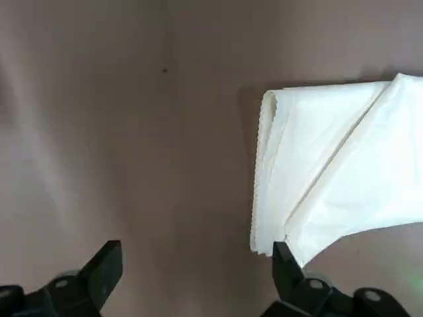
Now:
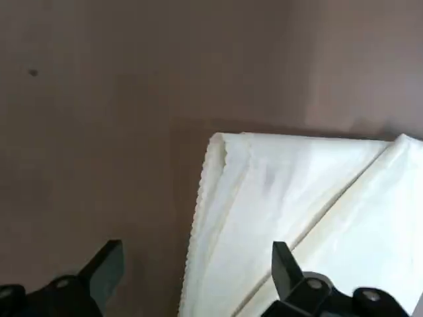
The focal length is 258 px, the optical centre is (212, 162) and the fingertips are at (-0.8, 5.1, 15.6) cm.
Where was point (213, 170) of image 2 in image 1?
[267, 117]
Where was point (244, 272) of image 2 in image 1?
[292, 187]
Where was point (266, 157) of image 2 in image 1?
[302, 104]
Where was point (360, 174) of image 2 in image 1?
[369, 109]
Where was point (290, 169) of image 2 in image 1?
[319, 110]
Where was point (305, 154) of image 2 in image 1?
[329, 98]
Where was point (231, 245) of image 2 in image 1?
[282, 168]
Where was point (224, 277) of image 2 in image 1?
[280, 191]
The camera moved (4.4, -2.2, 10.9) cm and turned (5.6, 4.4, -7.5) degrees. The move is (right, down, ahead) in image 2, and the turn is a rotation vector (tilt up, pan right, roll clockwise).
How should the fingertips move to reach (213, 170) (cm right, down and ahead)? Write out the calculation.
In image 1: (267, 117)
Lens distortion: small
Without the rotation = (267, 117) rotated by (-5.6, -4.4, 7.5) degrees = (250, 149)
Parallax in x = 250 − 213 = 37 px
Pixels from centre = 250 − 212 = 38 px
Depth = (focal length × move right − pixels from centre × move ahead) / parallax = (258 × 4.4 − 38 × 10.9) / 37 = (1135.2 − 414.2) / 37 = 721 / 37 = 19.5 cm
Right of the camera = (x − centre x) × depth / focal length = (213 − 212) × 19.5 / 258 = 0.1 cm
Down from the camera = (y − centre y) × depth / focal length = (170 − 162) × 19.5 / 258 = 0.6 cm
Offset = (right, down, depth) − fingertips = (0.1, 0.6, 19.5) − (-0.8, 5.1, 15.6) = (0.9, -4.5, 3.9) cm
Between the fingers? no
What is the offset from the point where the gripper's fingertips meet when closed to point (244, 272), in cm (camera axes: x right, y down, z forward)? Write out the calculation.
In image 1: (292, 187)
Lens distortion: small
Without the rotation = (292, 187) rotated by (-5.6, -4.4, 7.5) degrees = (266, 221)
Parallax in y = 221 − 272 = -51 px
Pixels from centre = 221 − 162 = 59 px
Depth = (focal length × move down − pixels from centre × move ahead) / parallax = (258 × (-2.2) − 59 × 10.9) / (-51) = (-567.6 − 643.1) / (-51) = -1210.7 / (-51) = 23.7 cm
Right of the camera = (x − centre x) × depth / focal length = (244 − 212) × 23.7 / 258 = 2.9 cm
Down from the camera = (y − centre y) × depth / focal length = (272 − 162) × 23.7 / 258 = 10.1 cm
Offset = (right, down, depth) − fingertips = (2.9, 10.1, 23.7) − (-0.8, 5.1, 15.6) = (3.7, 5.0, 8.1) cm
Between the fingers? no
